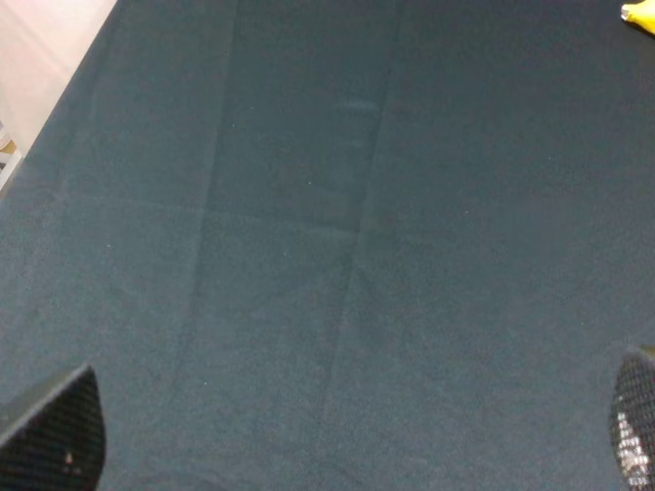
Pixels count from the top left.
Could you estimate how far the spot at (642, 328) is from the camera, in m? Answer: 0.387 meters
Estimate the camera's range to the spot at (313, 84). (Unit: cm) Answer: 47.8 centimeters
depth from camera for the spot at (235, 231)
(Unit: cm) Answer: 40.7 centimeters
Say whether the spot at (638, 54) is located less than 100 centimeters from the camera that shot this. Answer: yes
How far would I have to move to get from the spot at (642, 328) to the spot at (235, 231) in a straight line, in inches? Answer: 10.3 inches
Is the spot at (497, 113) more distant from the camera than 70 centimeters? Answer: no
